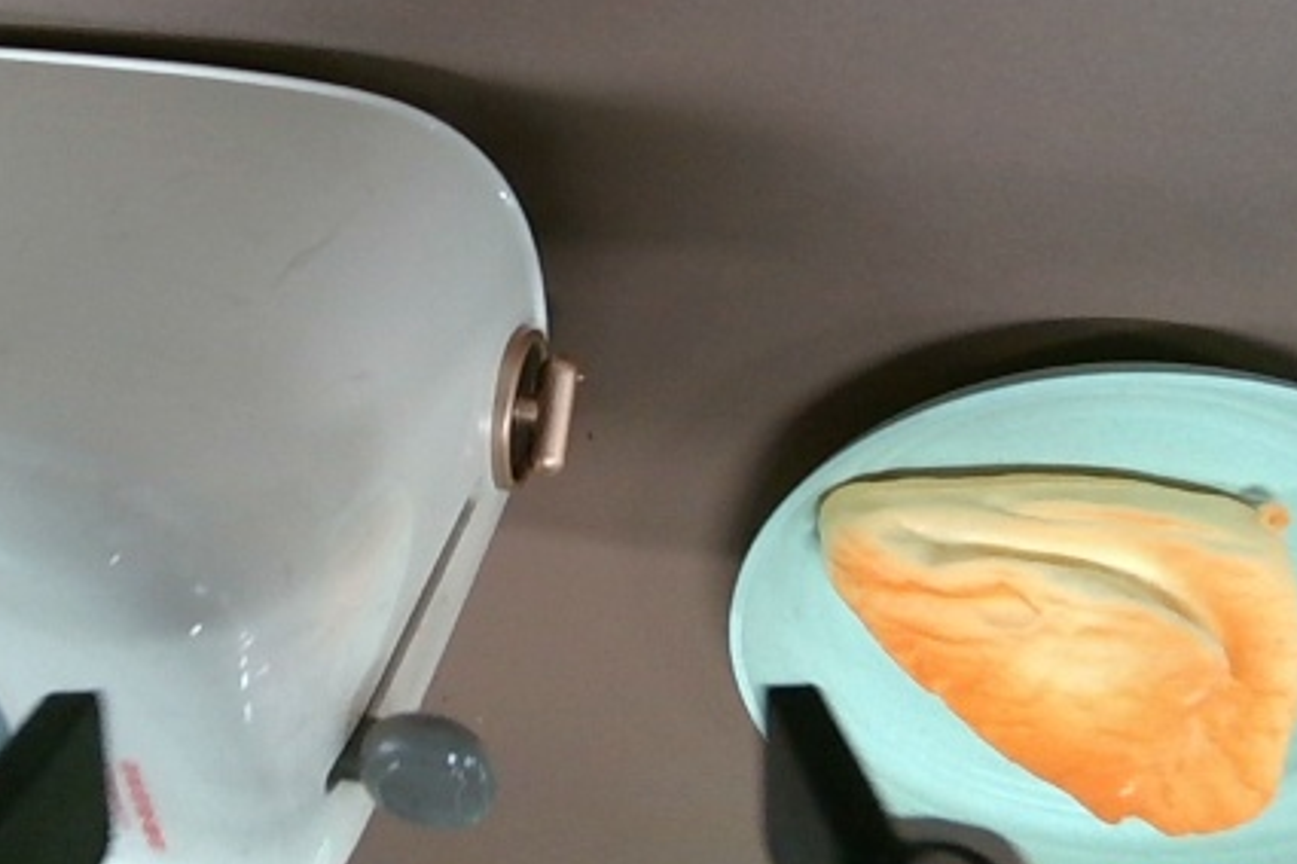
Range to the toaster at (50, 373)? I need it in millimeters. The depth of the toaster at (50, 373) is 191 millimeters.
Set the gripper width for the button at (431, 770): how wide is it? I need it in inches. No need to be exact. For the button at (431, 770), the width is 1 inch.
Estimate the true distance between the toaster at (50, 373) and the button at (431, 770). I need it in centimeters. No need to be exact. The distance from the toaster at (50, 373) to the button at (431, 770) is 9 centimeters.
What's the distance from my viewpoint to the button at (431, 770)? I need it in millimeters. The button at (431, 770) is at a depth of 195 millimeters.
